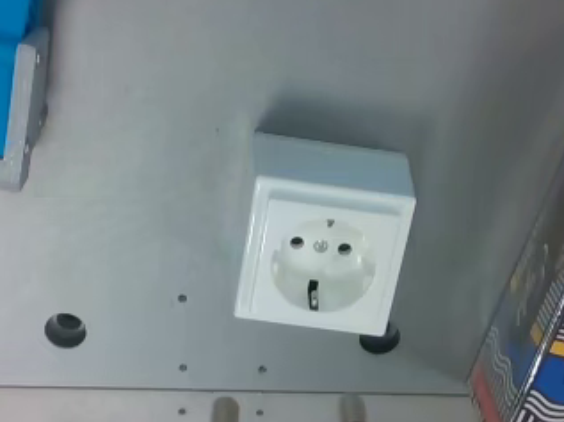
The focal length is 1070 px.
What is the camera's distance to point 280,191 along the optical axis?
398 millimetres

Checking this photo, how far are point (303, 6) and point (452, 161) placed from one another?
0.090m

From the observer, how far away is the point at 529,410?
0.423 meters

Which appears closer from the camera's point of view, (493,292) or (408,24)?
(408,24)

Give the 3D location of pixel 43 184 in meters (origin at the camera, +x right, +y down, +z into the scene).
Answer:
(-0.099, -0.011, 0.444)

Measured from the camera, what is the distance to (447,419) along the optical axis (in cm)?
49.5

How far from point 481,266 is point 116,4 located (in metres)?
0.188

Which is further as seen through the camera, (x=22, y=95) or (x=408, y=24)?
(x=408, y=24)

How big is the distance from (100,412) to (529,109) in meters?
0.234

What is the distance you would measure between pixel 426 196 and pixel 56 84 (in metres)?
0.158

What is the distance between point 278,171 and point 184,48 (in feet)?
0.209

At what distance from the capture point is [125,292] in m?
0.466

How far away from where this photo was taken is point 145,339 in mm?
475

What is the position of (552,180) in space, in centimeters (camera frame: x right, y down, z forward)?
(11.2, -1.2, 44.6)

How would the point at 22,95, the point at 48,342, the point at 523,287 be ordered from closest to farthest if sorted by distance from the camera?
the point at 22,95 < the point at 523,287 < the point at 48,342

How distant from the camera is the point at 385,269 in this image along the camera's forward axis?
41.1 centimetres

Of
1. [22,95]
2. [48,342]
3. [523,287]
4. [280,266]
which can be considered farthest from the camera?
[48,342]

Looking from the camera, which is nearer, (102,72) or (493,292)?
(102,72)

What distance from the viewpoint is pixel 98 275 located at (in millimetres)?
462

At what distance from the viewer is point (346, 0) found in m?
0.417

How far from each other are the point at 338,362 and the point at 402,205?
110 mm

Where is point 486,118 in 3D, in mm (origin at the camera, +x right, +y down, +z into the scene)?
(83, -37, 437)

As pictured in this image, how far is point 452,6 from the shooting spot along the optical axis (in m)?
0.419
